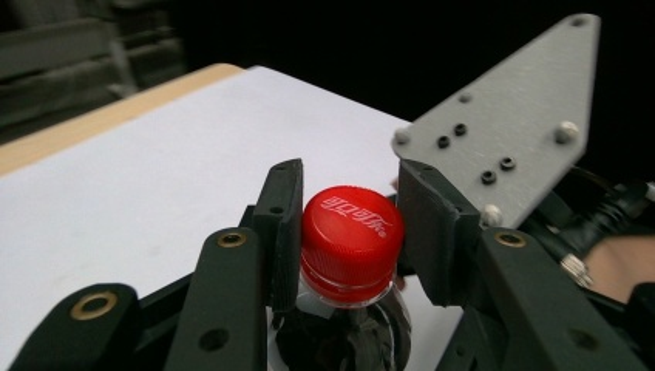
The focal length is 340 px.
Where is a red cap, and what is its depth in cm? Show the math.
Pixel: (352, 228)
Edges: (303, 233), (396, 257)
Size in pixels = √((396 - 303)² + (257 - 233)²) = 96 px
True size ≈ 2.7 cm
Depth = focal length · true size / size in pixels = 340 · 2.7 / 96 = 9.6 cm
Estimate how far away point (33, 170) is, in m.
0.382
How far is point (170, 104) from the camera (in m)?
0.512
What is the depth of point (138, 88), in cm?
177.0
